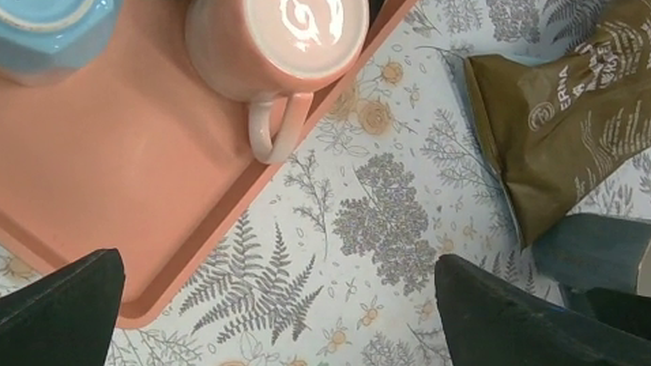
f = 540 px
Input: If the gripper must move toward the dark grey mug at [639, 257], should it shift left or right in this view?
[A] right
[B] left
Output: A
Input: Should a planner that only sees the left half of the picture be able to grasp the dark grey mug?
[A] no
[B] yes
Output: A
